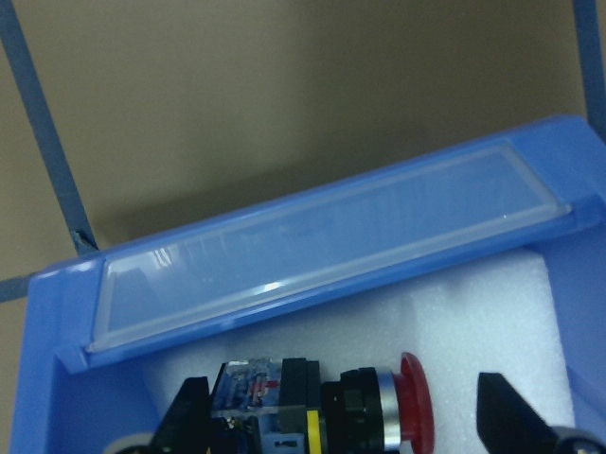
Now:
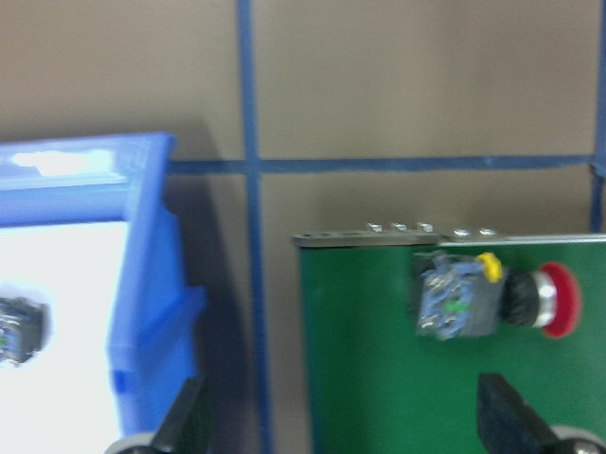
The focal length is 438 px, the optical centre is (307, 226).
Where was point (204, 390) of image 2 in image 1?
on the gripper
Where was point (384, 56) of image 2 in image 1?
out of view
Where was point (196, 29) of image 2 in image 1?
out of view
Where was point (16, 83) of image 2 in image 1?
out of view
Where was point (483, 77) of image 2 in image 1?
out of view
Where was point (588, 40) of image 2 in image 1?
out of view
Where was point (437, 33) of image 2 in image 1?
out of view
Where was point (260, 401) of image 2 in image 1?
out of view
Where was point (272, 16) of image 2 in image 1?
out of view
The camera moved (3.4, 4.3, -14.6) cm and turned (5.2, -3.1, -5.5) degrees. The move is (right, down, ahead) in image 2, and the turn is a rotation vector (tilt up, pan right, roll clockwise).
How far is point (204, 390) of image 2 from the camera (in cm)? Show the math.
Same point in image 1: it moves with the camera, so can't triangulate
Estimated depth ≈ 14.0 cm
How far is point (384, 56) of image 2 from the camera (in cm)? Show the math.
Same point in image 1: out of view, so can't triangulate
Estimated depth ≈ 33.0 cm
